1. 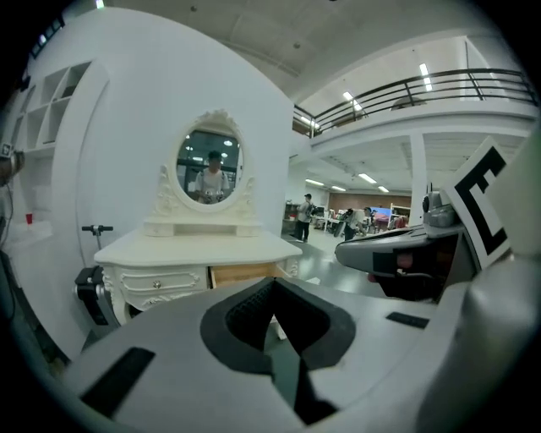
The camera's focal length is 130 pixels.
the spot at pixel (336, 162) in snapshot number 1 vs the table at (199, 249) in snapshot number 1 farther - The spot at pixel (336, 162) in snapshot number 1
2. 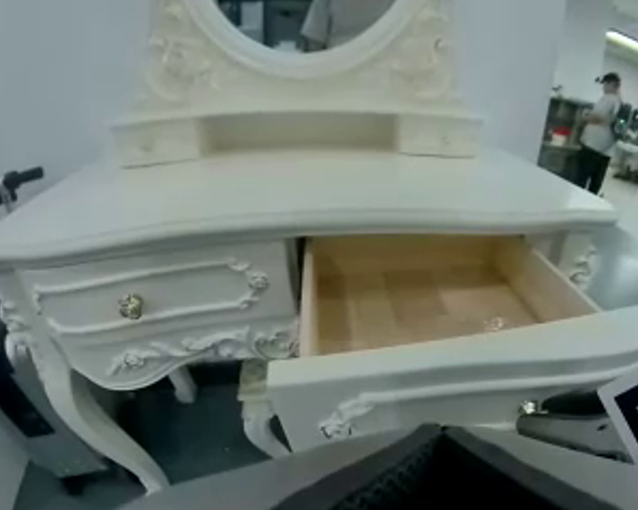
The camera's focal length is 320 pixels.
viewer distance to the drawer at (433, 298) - 16.7 in
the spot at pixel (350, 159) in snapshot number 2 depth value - 22.7 in
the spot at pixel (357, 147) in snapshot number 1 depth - 89.8 in
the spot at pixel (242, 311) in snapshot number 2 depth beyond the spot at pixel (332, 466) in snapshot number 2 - 14.2 in
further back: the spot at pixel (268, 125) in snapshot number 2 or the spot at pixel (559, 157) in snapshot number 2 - The spot at pixel (559, 157) in snapshot number 2
